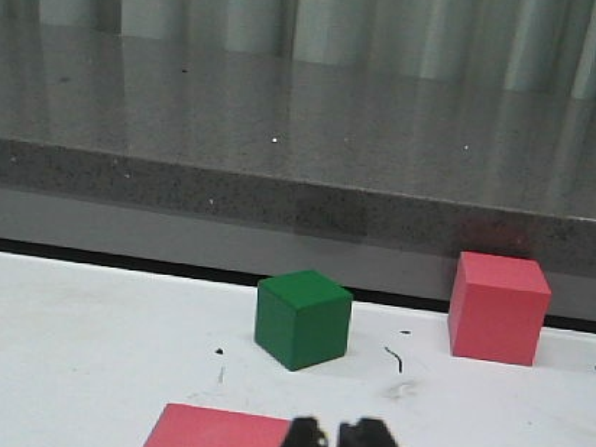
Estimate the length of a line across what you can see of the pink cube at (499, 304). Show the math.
True span ≈ 7.9 cm
Endpoints: (491, 359), (506, 257)
Span in pixels = √((506 - 491)² + (359 - 257)²) = 103 px
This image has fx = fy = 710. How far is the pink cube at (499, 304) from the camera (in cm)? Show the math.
Distance = focal length · true span / span in pixels = 710 · 7.9 / 103 = 54.5 cm
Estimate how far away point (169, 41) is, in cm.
113.1
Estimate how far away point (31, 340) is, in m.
0.474
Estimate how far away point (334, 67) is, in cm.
111.0
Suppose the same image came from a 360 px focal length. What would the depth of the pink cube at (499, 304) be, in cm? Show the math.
Distance = focal length · true span / span in pixels = 360 · 7.9 / 103 = 27.6 cm
